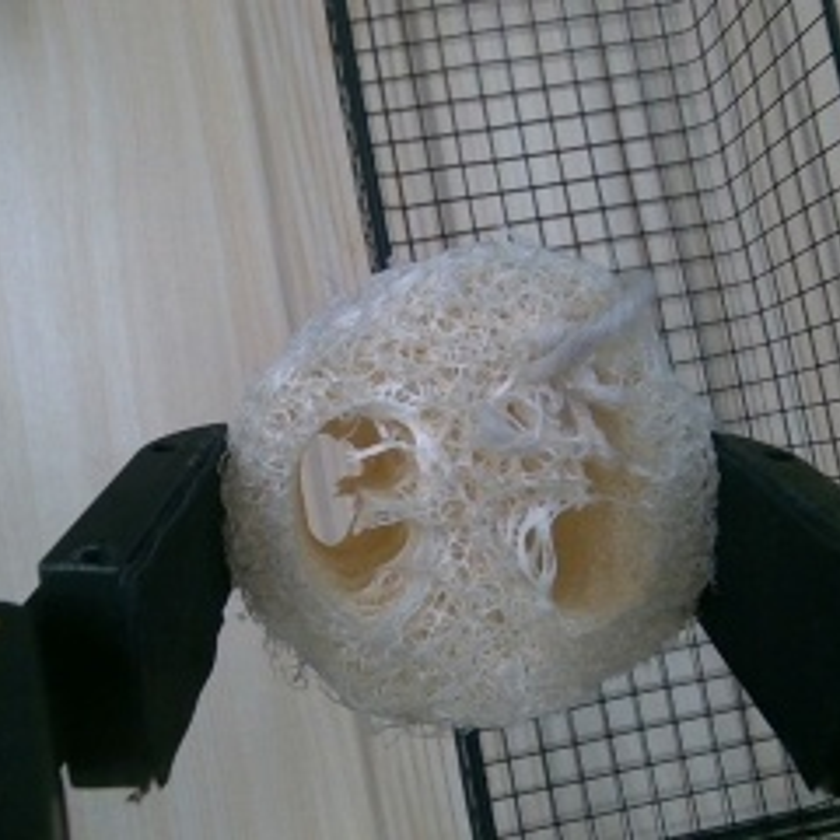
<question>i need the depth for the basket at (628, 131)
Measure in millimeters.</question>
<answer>That's 301 millimeters.</answer>
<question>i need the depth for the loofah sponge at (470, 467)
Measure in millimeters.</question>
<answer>That's 82 millimeters.</answer>
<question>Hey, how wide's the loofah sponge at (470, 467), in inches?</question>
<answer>Around 2.3 inches, I'd say.</answer>
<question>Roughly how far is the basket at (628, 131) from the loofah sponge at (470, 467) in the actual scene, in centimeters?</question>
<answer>Around 26.4 centimeters.</answer>
